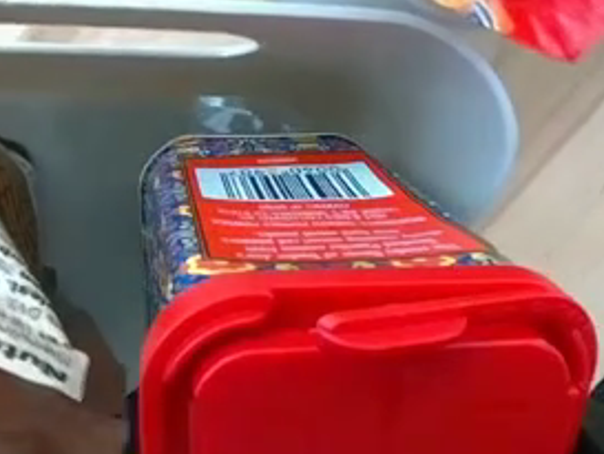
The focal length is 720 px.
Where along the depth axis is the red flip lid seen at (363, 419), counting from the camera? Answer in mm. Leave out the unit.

66

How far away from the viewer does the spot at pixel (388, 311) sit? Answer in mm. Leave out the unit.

66

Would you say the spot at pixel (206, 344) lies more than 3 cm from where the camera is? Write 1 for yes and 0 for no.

1

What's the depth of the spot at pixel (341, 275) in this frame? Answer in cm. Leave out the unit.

6.7

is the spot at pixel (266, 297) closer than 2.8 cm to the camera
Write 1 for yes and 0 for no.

0

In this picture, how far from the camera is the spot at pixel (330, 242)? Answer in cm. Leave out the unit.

7.8

